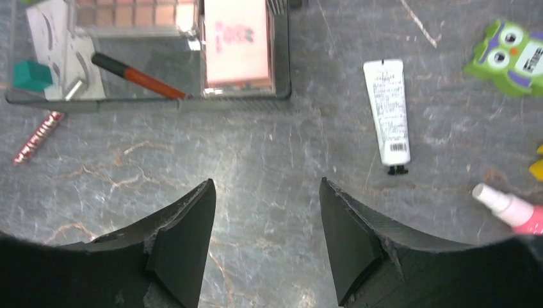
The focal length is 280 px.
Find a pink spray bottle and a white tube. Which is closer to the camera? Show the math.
Pink spray bottle: pixel (512, 208), depth ≈ 22.5 cm
White tube: pixel (389, 102), depth ≈ 26.1 cm
Depths: 22.5 < 26.1
Answer: pink spray bottle
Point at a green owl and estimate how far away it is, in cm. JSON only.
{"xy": [510, 54], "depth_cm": 24.3}
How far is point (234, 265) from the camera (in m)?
0.285
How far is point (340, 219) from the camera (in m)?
0.105
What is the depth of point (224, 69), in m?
0.226
